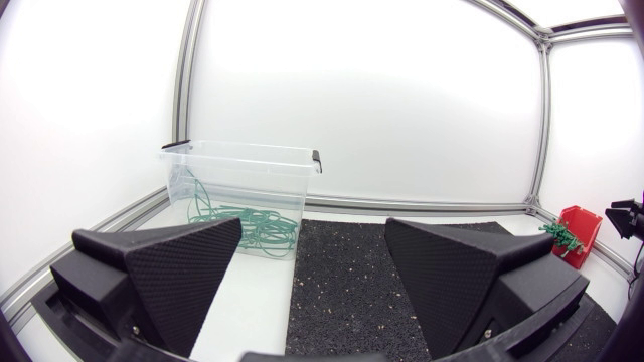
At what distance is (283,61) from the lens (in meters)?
0.57

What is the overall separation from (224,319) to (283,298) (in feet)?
0.29

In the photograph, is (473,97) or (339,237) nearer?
(339,237)

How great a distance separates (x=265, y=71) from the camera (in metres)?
0.58

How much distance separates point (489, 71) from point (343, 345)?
85.4cm

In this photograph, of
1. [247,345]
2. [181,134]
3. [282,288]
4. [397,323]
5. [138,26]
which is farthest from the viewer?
[181,134]

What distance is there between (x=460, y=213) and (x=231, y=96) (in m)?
0.79

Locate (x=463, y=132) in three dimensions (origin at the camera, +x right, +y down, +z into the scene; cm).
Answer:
(47.9, -10.1, 60.6)

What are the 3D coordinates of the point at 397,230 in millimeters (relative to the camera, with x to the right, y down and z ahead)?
(36, 28, 89)

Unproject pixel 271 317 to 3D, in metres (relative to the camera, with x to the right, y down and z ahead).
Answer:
(-0.052, 0.194, 0.239)

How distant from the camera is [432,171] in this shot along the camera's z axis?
2.077 ft

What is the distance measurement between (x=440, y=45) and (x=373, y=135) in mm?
364

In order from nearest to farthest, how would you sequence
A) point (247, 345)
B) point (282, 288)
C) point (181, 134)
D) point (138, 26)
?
point (247, 345)
point (282, 288)
point (138, 26)
point (181, 134)

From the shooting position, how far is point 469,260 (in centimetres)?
4.6

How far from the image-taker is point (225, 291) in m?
0.27

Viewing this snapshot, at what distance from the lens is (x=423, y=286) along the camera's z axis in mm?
67

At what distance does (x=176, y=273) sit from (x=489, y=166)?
0.88 meters

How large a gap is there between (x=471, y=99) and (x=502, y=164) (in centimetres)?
28.7

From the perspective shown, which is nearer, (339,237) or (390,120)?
(339,237)

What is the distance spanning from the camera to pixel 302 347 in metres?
0.19

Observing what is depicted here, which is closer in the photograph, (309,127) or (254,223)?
(254,223)

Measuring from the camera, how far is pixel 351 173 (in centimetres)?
63.5

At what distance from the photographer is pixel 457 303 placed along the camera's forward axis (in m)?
0.05
